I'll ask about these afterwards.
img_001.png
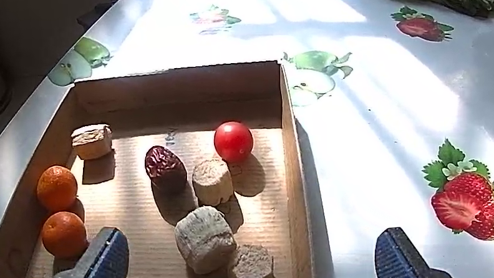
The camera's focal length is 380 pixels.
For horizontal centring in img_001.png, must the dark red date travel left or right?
right
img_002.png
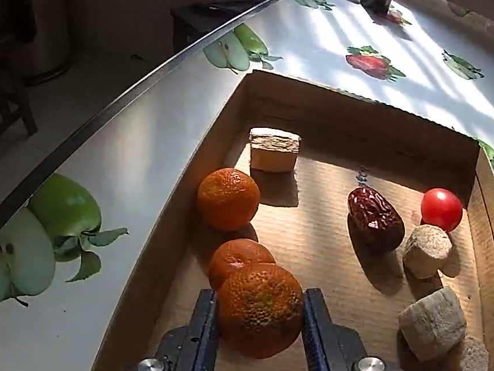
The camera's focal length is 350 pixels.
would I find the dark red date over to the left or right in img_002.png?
right
